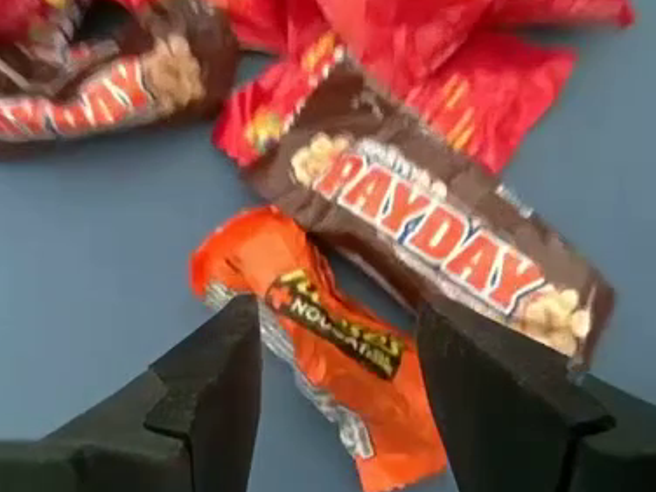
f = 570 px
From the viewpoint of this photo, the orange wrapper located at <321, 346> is 12.0cm away.
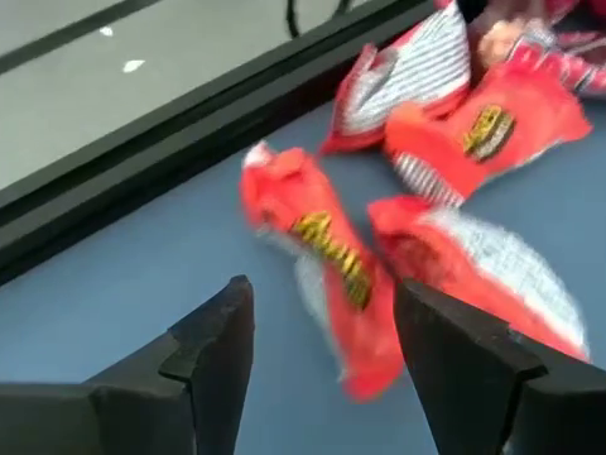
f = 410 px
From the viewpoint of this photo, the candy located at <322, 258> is 11.9cm away.
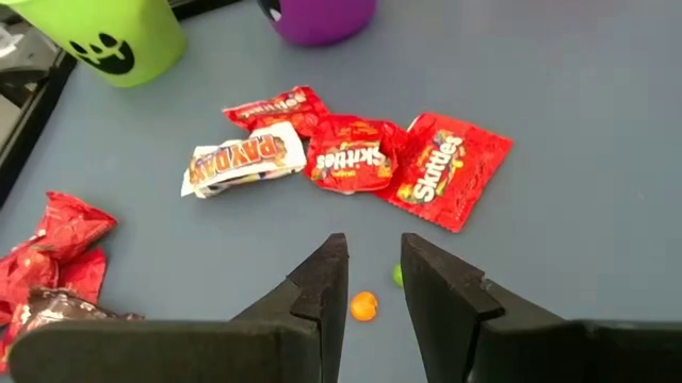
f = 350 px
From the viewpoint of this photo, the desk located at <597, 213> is 20.3cm away.
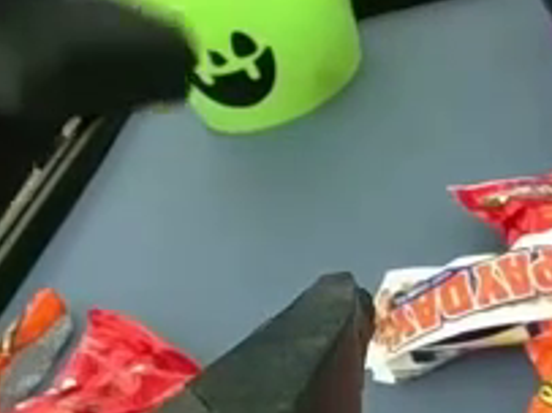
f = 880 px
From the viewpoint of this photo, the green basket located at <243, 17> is 47.2cm away.
